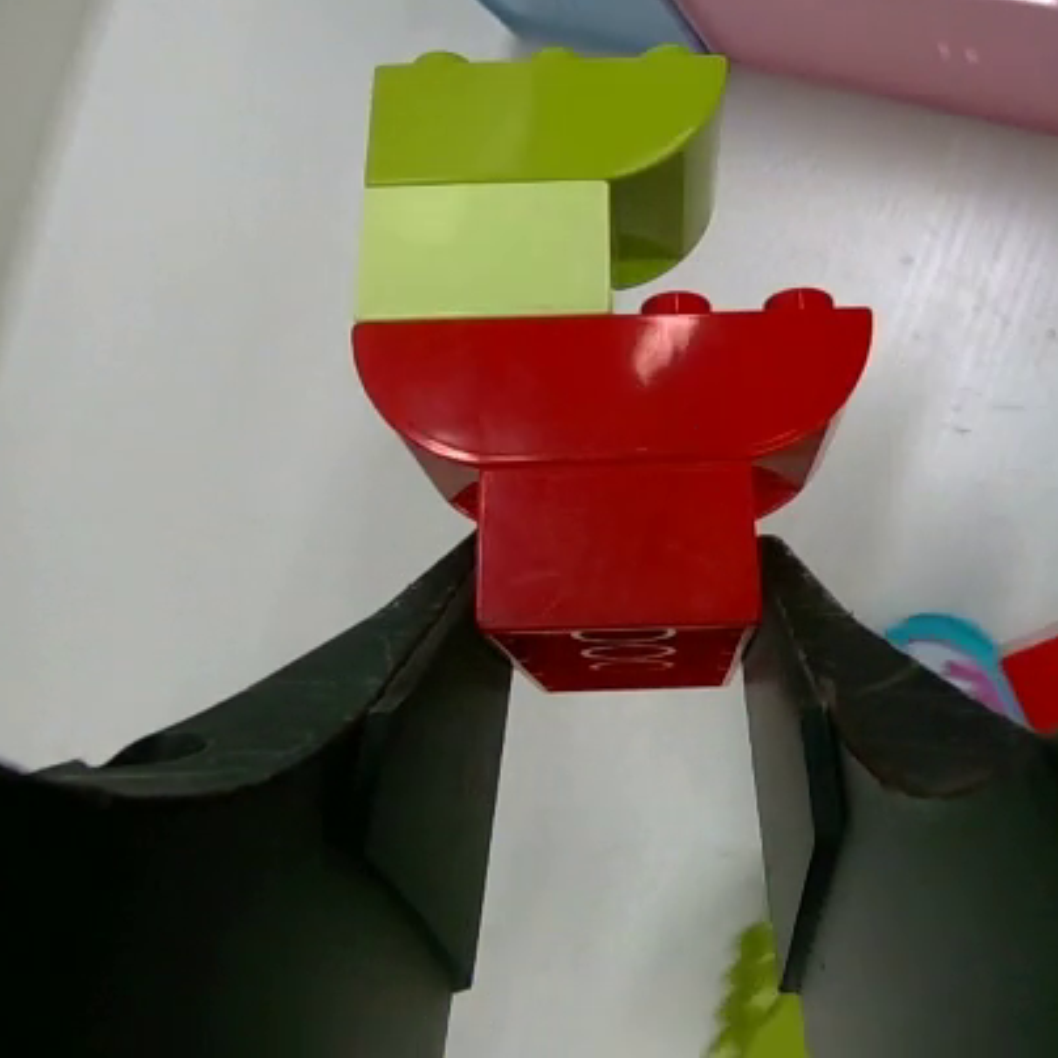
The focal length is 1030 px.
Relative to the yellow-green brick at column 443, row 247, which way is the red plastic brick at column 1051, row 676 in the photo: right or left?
right
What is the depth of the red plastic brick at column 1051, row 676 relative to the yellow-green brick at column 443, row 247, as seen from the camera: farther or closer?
farther
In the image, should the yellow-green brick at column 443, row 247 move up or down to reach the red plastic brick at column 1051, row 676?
down
